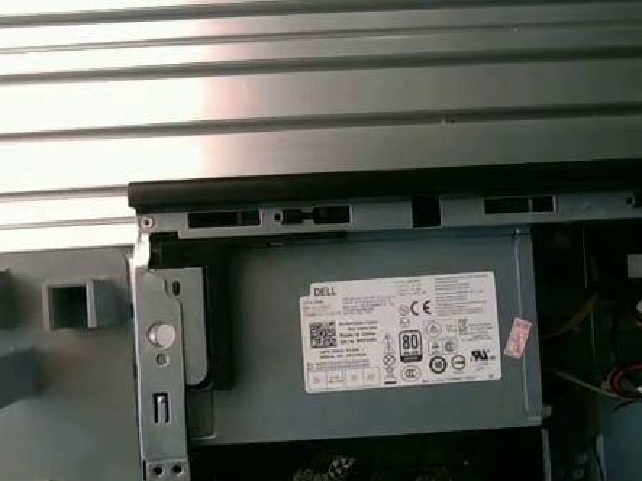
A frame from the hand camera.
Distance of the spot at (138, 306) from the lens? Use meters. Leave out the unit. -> 0.20
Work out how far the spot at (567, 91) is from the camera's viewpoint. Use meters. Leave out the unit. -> 0.41
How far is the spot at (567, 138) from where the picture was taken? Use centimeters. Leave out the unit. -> 40
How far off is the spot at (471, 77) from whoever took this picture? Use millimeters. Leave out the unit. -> 402
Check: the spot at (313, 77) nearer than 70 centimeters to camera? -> Yes.
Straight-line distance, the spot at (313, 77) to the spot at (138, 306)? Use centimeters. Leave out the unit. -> 24
